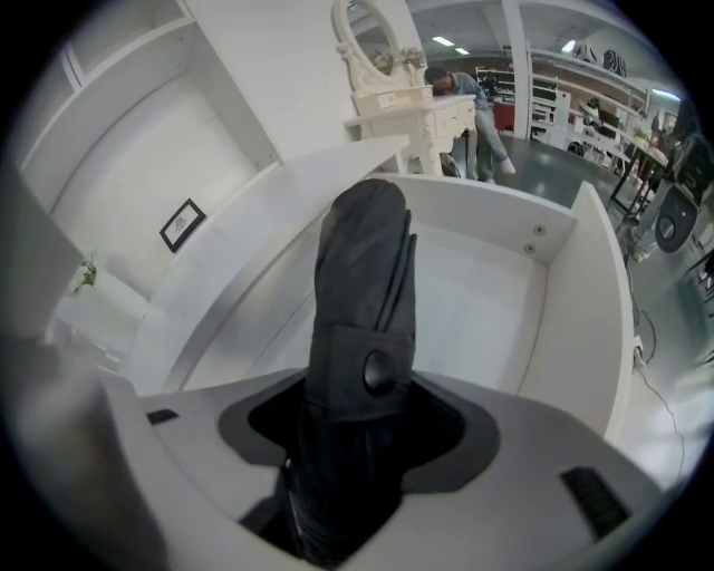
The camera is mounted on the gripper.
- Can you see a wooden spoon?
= Nope
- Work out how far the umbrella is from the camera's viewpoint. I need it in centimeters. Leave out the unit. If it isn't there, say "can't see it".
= 9.3
